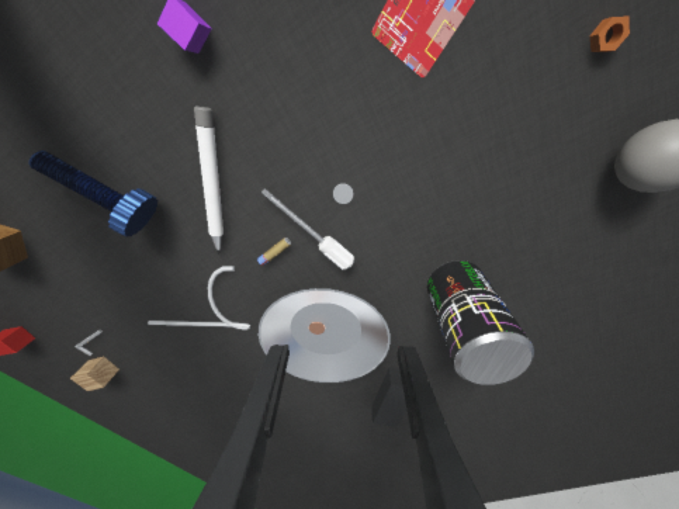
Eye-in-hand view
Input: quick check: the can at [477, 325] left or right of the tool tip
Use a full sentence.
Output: From the hand's current position, the can at [477, 325] is to the right.
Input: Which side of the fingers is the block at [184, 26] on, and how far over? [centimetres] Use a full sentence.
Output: Measured left/right from the fingertips, the block at [184, 26] sits 11.5cm left.
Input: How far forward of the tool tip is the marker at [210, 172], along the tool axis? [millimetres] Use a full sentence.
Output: Looking down the gripper's axis, the fingertips are behind the marker at [210, 172] by 188mm.
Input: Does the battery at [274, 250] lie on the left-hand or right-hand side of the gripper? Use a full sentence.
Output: To center on the battery at [274, 250], the arm must translate left.
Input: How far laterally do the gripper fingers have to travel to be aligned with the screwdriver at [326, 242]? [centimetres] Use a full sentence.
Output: For the fingers to line up with the screwdriver at [326, 242], the hand should shift 2.1cm left.
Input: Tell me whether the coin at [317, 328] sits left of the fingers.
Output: Yes.
